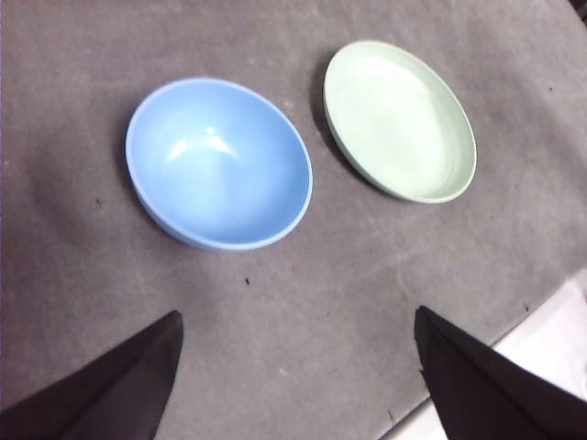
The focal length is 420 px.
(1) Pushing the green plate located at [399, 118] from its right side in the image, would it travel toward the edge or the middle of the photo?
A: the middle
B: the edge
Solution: A
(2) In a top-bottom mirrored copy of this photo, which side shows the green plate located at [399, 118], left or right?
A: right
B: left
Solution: A
